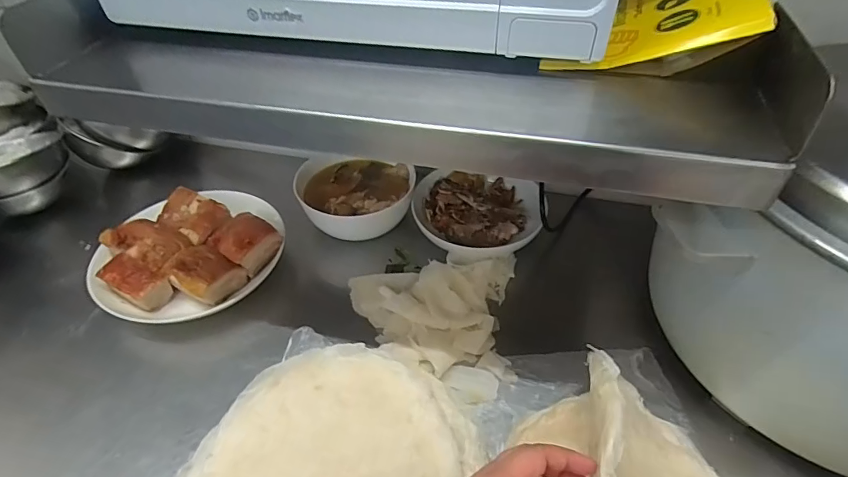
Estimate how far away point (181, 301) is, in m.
0.615
